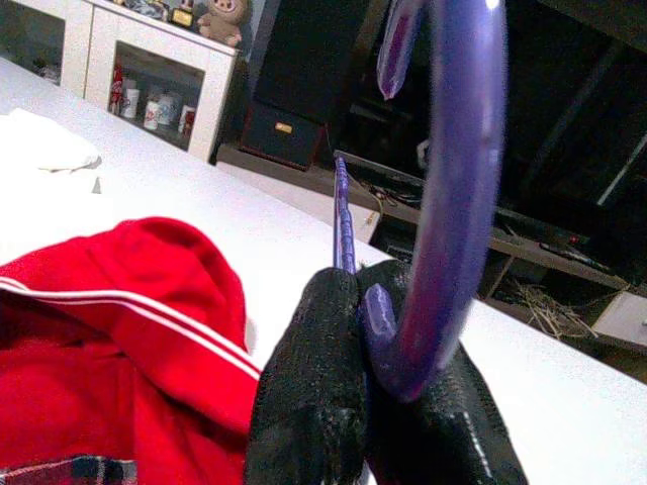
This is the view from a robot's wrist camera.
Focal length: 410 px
Of the point at <84, 439> and the point at <206, 102>, which sits deeper in the scene?
A. the point at <206, 102> B. the point at <84, 439>
Answer: A
Is it the case that the point at <118, 266> lies farther from the camera than the point at <216, 93>?
A. Yes B. No
Answer: B
Camera distance of the point at <3, 219>?
A. 16 cm B. 66 cm C. 32 cm D. 8 cm
Answer: C
I'd like the distance from the camera to the point at <71, 329>.
A. 42 cm B. 25 cm
Answer: B
Depth reading at the point at <77, 52>?
A. 112 cm B. 237 cm
Answer: A
How far apart, point to point, are the point at <3, 219> and the point at <84, 439>?
A. 14 cm B. 21 cm C. 6 cm D. 9 cm
Answer: B
What's the spatial distance between the point at <77, 52> and the point at <206, 102>?
A. 26 cm B. 51 cm C. 18 cm D. 36 cm
Answer: D
